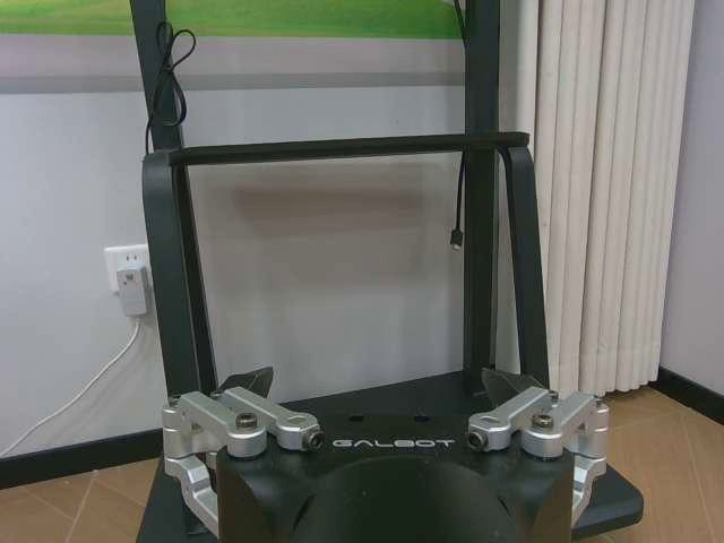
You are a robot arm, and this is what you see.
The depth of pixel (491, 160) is 78.2 centimetres.
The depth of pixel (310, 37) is 79.0 centimetres.
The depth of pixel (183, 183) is 68.4 centimetres.
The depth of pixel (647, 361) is 99.8 centimetres.
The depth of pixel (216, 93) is 77.3 centimetres.
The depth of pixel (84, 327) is 80.7 centimetres.
